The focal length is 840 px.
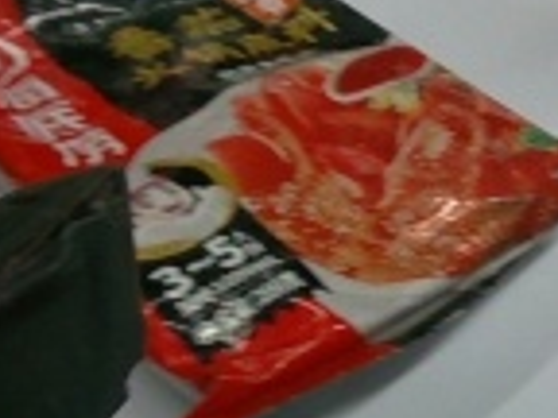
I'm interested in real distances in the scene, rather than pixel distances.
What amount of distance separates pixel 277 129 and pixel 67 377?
163 millimetres

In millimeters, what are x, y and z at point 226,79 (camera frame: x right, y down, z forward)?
(-15, -40, 268)

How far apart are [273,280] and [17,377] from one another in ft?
0.391

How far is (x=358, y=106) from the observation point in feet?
0.825

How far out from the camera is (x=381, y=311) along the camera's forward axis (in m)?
0.189

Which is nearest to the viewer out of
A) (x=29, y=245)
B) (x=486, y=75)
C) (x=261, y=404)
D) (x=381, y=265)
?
(x=29, y=245)

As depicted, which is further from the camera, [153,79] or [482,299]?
[153,79]

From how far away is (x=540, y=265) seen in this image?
24.7cm

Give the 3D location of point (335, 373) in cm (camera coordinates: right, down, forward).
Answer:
(1.2, 3.5, 18.0)

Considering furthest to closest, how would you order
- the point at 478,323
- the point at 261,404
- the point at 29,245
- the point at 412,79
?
1. the point at 412,79
2. the point at 478,323
3. the point at 261,404
4. the point at 29,245

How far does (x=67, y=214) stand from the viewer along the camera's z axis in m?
0.082

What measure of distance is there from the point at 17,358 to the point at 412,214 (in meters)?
0.154

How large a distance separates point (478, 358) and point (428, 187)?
4.7 cm

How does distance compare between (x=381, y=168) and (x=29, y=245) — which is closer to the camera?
(x=29, y=245)

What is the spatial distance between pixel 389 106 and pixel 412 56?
4.1 centimetres

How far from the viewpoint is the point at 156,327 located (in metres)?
0.186

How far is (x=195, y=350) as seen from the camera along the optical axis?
18.0 cm

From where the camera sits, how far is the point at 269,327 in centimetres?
18.2

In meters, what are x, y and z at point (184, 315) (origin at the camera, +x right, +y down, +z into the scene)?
(-0.019, 0.022, 0.186)

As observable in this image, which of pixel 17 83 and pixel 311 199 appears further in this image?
pixel 17 83

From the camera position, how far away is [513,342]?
8.82 inches

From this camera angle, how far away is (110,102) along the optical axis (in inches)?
10.48

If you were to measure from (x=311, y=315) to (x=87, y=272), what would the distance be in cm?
10.6
